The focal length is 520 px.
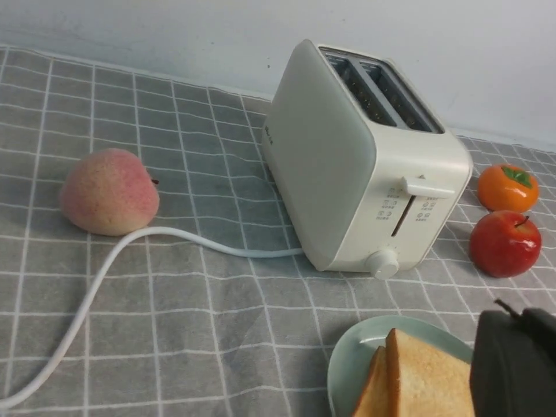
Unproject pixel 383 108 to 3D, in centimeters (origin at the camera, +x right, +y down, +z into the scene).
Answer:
(9.8, -9.4, 48.6)

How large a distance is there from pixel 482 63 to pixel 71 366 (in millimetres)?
750

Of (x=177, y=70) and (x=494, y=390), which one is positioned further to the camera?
(x=177, y=70)

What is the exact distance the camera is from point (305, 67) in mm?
524

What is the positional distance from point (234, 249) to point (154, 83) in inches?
11.88

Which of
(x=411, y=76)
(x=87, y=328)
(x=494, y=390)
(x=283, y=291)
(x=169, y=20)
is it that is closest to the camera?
(x=494, y=390)

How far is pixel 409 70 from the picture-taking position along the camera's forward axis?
2.675ft

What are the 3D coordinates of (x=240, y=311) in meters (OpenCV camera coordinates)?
(-0.032, 0.089, 0.452)

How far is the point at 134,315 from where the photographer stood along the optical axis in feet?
1.362

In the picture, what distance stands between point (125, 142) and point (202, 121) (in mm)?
120

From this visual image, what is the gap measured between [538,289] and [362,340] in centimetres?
30.6

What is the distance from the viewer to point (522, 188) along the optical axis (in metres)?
0.692

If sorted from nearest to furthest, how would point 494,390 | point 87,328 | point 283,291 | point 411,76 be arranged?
point 494,390 → point 87,328 → point 283,291 → point 411,76

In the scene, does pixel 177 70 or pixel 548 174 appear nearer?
pixel 177 70

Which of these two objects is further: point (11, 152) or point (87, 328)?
point (11, 152)

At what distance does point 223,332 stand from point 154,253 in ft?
0.306

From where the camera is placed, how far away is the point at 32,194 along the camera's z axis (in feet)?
1.532

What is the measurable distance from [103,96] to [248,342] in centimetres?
35.2

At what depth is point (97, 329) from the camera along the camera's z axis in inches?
15.59

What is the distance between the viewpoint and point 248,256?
49.5 centimetres

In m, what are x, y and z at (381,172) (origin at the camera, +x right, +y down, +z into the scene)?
(0.084, -0.030, 0.422)

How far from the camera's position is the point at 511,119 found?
37.38 inches

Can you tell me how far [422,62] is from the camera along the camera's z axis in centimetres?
81.1
